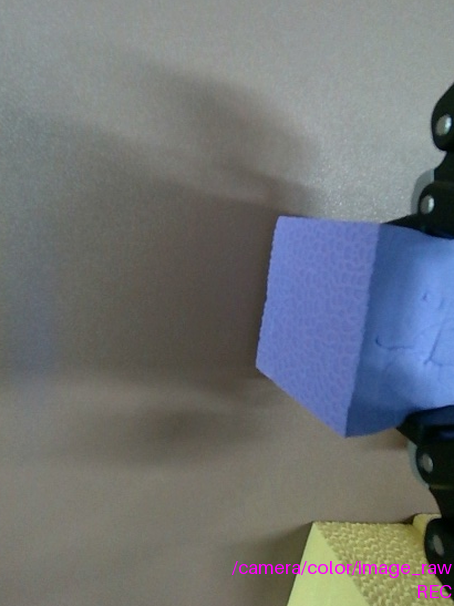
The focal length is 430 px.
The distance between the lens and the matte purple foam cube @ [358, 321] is 11.5 cm.
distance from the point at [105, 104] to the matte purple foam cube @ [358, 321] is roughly 10.6 cm
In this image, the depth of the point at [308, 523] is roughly 20.1 cm.
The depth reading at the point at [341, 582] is 17.6 cm.
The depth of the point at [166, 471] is 17.5 cm.
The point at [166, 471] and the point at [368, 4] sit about 19.6 cm from each other.
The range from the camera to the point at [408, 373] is 12.2 cm.
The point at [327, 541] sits 19.0 cm from the camera.
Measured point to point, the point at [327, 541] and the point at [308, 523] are 1.3 cm apart.
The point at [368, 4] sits 15.5 cm from the camera.
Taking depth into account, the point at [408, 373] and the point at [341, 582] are 10.8 cm apart.
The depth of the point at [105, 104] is 14.0 cm.
